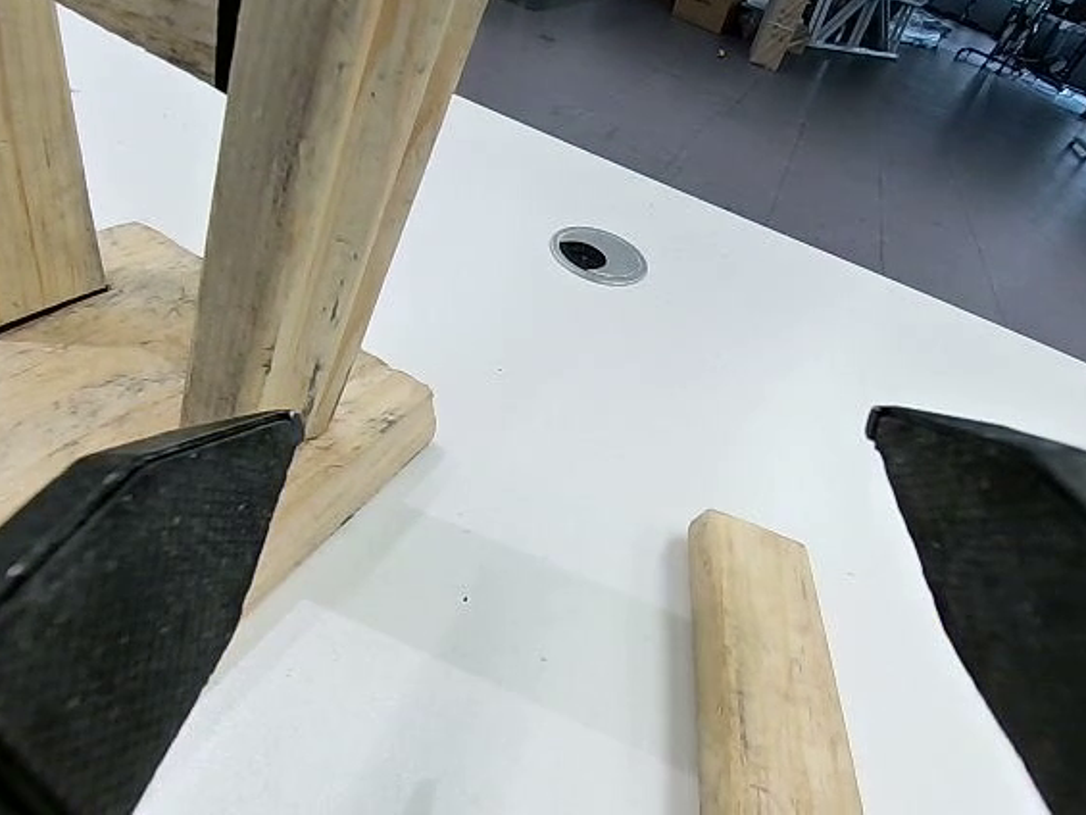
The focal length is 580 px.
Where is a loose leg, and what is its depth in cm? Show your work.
Pixel: (767, 662)
Endpoints: (693, 667), (832, 660)
Span in the image = sqrt((832 - 693)^2 + (667 - 660)^2) = 139 px
Actual span ≈ 3.8 cm
Depth = focal length * actual span / span in the image = 580 * 3.8 / 139 = 15.9 cm
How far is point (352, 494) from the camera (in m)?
0.17
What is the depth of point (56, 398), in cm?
15.7
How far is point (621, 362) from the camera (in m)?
0.27
